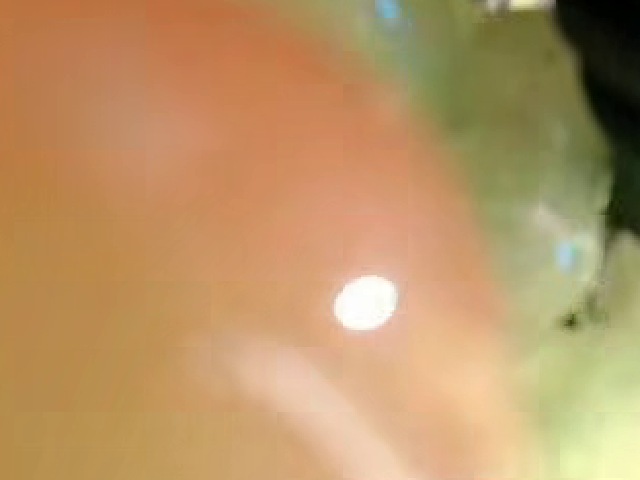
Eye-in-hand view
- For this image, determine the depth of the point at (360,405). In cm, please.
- 4.7 centimetres.
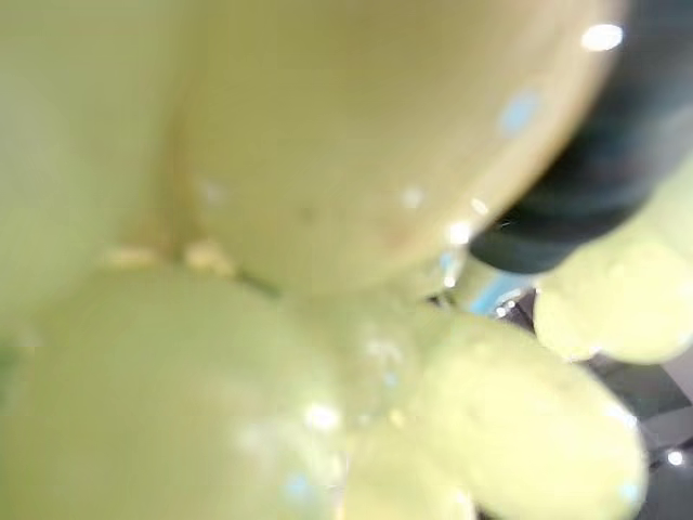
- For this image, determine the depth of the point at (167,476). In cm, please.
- 3.2 centimetres.
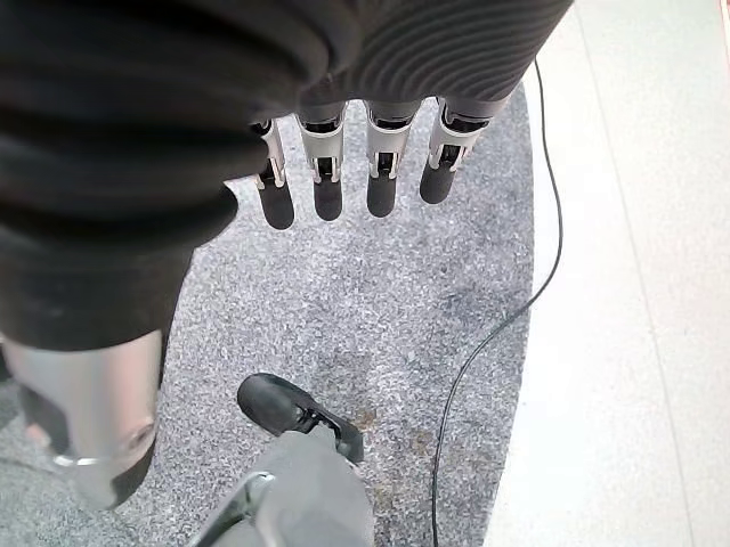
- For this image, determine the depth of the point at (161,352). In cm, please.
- 7.2 centimetres.
